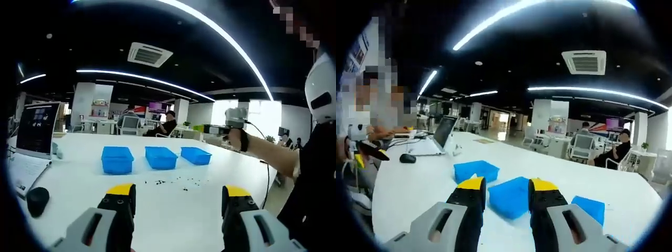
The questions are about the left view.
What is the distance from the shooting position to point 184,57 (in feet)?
7.201

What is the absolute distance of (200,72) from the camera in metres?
2.835

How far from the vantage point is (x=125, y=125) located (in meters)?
2.547

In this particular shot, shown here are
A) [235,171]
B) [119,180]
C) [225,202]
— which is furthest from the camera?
[235,171]

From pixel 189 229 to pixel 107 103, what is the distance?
4.252 meters

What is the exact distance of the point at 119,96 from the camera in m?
4.516

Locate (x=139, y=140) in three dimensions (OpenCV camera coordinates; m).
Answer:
(-0.322, 0.043, 0.949)

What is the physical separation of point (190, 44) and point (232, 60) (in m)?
1.068

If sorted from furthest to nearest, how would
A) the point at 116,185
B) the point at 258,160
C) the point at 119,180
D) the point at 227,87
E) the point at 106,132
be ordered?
the point at 227,87
the point at 106,132
the point at 258,160
the point at 119,180
the point at 116,185

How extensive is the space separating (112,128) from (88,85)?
271.5 cm

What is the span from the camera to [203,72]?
283.9cm

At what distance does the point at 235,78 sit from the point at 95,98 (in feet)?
15.630

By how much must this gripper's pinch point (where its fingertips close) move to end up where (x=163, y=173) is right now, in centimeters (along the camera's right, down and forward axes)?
(-4.3, 9.5, 27.6)

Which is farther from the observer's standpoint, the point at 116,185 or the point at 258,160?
the point at 258,160

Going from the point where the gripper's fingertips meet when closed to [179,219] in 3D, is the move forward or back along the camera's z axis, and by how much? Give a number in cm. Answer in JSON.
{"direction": "forward", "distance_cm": 6.3}

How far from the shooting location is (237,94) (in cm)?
375.5

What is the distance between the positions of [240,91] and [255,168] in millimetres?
3782

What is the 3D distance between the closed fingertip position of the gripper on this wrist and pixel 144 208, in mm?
156

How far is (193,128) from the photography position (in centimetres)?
38.0

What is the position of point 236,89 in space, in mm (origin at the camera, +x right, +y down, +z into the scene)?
(2260, -1731, 3402)

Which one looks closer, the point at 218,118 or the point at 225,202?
the point at 225,202

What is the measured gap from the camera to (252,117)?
376.6 cm

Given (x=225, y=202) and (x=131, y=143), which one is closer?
(x=225, y=202)

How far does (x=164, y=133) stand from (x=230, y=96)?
366.3cm

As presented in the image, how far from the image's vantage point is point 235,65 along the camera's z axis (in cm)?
207.3

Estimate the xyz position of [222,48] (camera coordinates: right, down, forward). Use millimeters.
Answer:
(940, -1772, 1585)

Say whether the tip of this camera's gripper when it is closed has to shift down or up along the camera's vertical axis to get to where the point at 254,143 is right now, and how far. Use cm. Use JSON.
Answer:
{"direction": "up", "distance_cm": 2.4}
